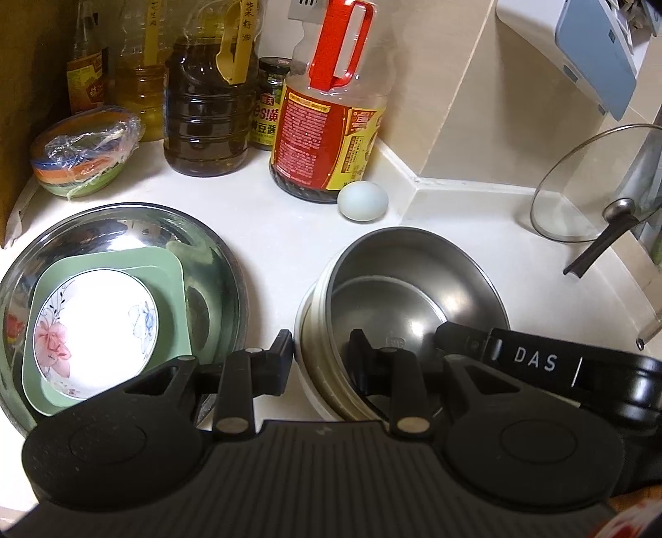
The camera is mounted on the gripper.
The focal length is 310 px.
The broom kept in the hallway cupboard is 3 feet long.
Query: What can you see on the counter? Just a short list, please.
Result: Bottles, a jar, bowls, dishes, an egg, a glass lid
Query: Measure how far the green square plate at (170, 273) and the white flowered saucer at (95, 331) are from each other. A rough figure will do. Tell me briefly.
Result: Estimated: 76 mm.
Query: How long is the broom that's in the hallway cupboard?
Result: 3 feet
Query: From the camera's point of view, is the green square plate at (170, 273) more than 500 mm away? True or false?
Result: false
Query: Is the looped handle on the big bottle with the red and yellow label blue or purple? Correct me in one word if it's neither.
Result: Red
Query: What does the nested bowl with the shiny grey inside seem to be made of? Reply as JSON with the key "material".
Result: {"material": "metal"}
